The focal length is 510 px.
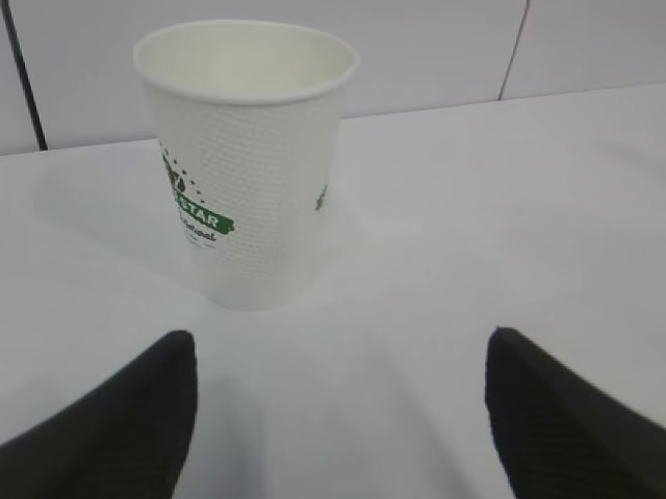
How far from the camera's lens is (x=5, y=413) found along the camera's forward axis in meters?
0.195

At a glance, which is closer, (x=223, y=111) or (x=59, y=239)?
(x=223, y=111)

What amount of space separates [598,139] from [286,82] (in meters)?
0.329

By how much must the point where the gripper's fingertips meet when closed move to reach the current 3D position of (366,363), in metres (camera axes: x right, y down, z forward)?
(0.013, 0.027, 0.110)

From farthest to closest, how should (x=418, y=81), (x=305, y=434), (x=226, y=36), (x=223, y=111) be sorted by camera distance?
(x=418, y=81)
(x=226, y=36)
(x=305, y=434)
(x=223, y=111)

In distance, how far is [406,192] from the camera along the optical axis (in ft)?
1.156

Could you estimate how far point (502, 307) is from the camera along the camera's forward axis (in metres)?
0.267

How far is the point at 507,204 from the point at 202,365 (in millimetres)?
232

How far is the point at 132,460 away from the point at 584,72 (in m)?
0.575

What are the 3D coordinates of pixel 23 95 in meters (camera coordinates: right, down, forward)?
(-0.198, -0.088, 0.330)

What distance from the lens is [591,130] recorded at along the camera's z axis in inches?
18.43

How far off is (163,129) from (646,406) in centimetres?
23.2

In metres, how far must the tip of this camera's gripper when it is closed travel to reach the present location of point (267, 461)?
0.090

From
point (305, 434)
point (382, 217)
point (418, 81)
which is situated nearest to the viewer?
point (305, 434)

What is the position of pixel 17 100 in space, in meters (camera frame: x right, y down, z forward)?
(-0.203, -0.085, 0.331)

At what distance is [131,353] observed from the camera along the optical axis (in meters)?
0.222

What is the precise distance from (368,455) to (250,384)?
57 millimetres

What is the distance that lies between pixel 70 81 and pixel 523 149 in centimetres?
34.1

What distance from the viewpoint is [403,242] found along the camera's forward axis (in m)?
0.305

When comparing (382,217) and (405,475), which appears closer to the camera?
(405,475)

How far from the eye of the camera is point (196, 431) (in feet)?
0.643

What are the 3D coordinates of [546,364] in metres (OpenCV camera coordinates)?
(0.041, 0.025, 0.098)

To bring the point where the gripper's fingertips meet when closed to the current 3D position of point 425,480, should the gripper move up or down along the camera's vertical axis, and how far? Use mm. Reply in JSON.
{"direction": "down", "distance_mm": 59}

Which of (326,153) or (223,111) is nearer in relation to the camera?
(223,111)

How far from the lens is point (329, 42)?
0.228m

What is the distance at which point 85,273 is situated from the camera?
10.23 inches

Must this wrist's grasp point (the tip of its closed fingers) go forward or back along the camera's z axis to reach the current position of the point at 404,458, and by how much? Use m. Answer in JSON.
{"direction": "forward", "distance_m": 0.074}
